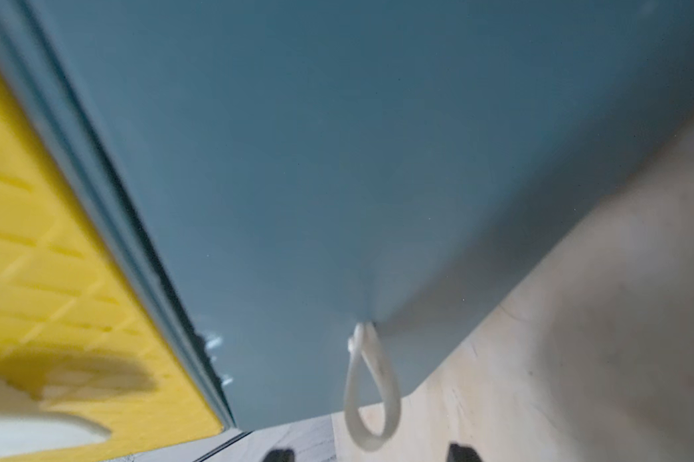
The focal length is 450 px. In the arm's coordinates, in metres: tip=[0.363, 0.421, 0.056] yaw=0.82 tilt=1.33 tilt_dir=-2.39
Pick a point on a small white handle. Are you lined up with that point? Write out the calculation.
Small white handle: pixel (366, 332)
Spot straight below the gripper: (540, 417)
Gap right in the picture ~ -0.011 m
Gap up in the picture ~ 0.022 m
Picture right, in the arm's axes = (cos(yaw), sin(yaw)) = (cos(0.82), sin(0.82)) = (0.682, 0.731)
Picture up, in the arm's axes = (-sin(yaw), cos(yaw)) = (-0.731, 0.682)
Move = gap right * picture right + gap up * picture up = -0.011 * (0.682, 0.731) + 0.022 * (-0.731, 0.682) = (-0.024, 0.007) m
Goal = tip + move = (0.363, 0.421) + (-0.024, 0.007) = (0.339, 0.428) m
Length of the move = sqrt((-0.024)**2 + 0.007**2) = 0.025 m
Lined up (within 0.02 m)? 0.025 >= 0.02, so no
